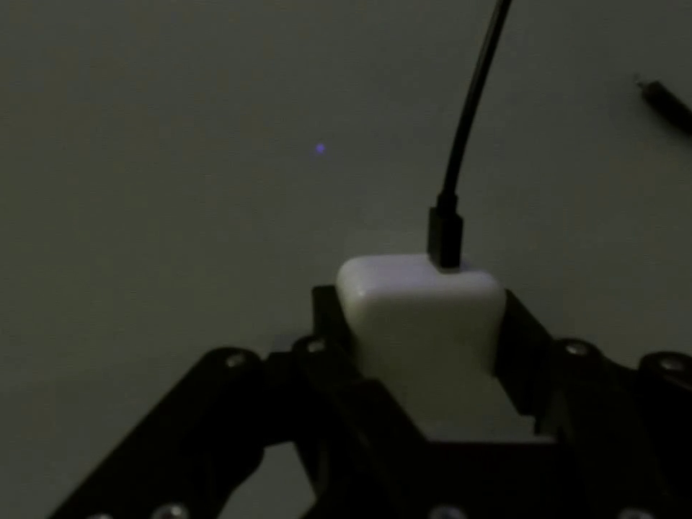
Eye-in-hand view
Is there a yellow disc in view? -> no
